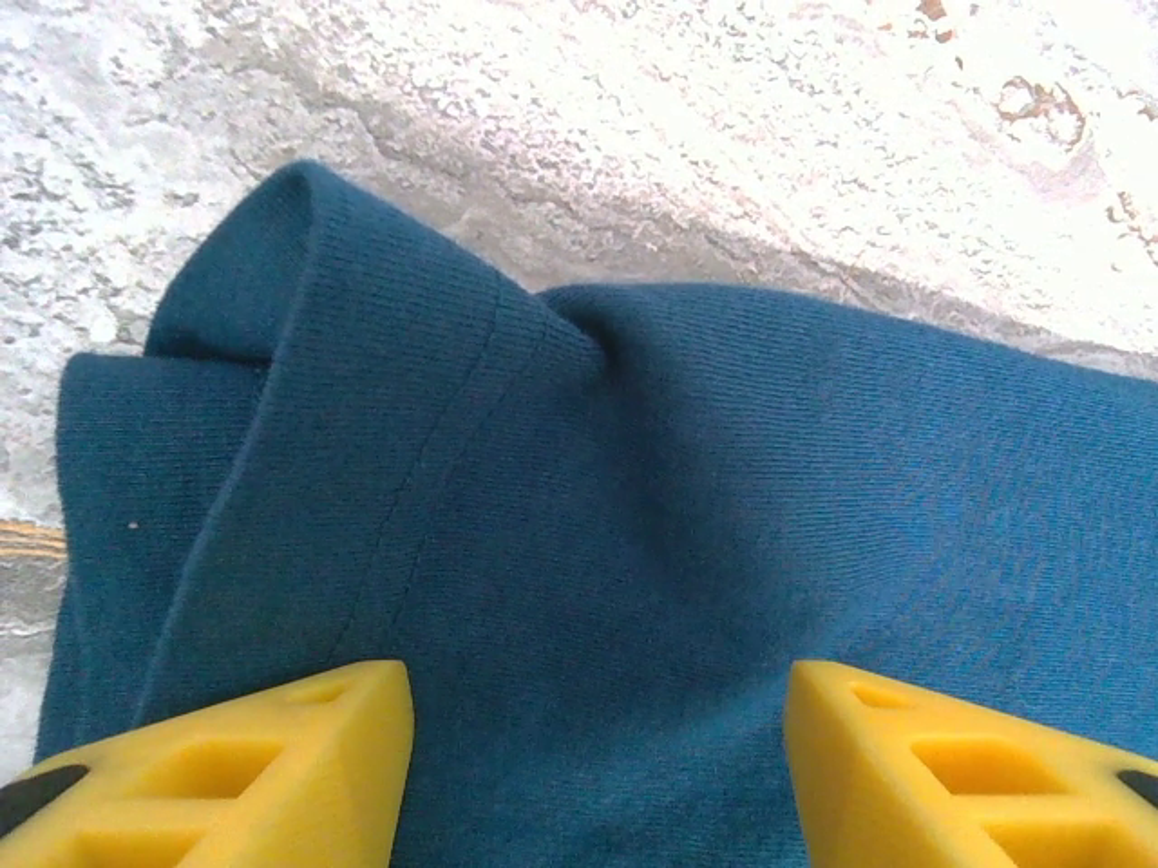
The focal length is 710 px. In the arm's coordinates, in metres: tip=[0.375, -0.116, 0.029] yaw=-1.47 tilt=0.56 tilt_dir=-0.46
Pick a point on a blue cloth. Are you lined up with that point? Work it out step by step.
Blue cloth: at (597, 505)
Spot straight below the gripper: (584, 688)
Error right in the picture: about 0.002 m
Error up in the picture: about 0.025 m
Picture right, in the arm's axes = (cos(yaw), sin(yaw)) = (cos(-1.47), sin(-1.47)) = (0.101, -0.995)
Picture up, in the arm's axes = (-sin(yaw), cos(yaw)) = (0.995, 0.101)
Move = error right * picture right + error up * picture up = 0.002 * (0.101, -0.995) + 0.025 * (0.995, 0.101) = (0.025, 0.001) m
Goal = tip + move = (0.375, -0.116) + (0.025, 0.001) = (0.400, -0.115) m
Distance to move = sqrt(0.025^2 + 0.001^2) = 0.025 m
Lined up (within 0.02 m)? 0.025 >= 0.02, so no
